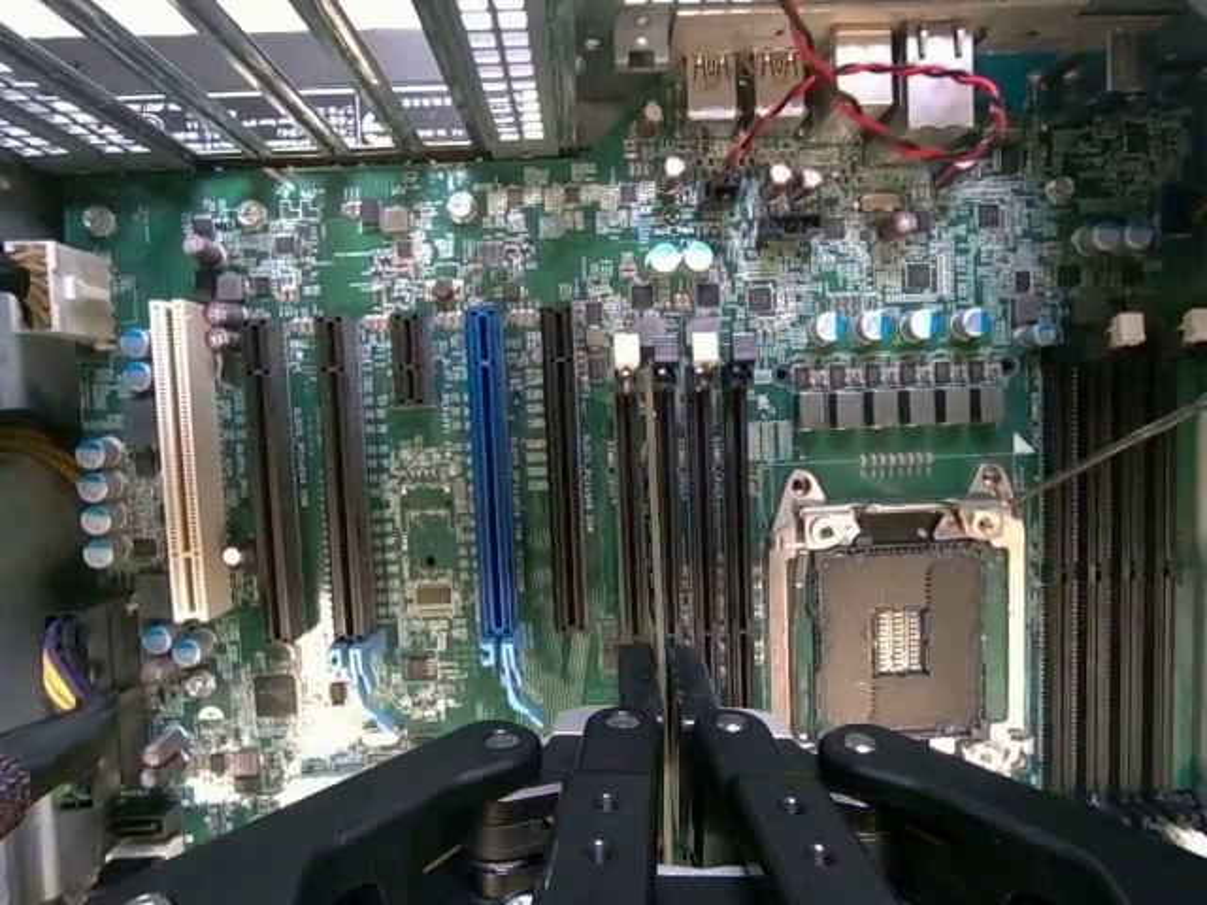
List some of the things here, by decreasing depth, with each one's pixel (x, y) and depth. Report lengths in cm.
green motherboard: [487, 434]; 20.4 cm
white plastic connector: [1194, 321]; 19.9 cm
white plastic connector: [1126, 329]; 19.6 cm
white plastic connector: [183, 364]; 19.5 cm
white plastic connector: [627, 349]; 19.5 cm
white plastic connector: [704, 347]; 19.4 cm
white plastic connector: [70, 296]; 18.7 cm

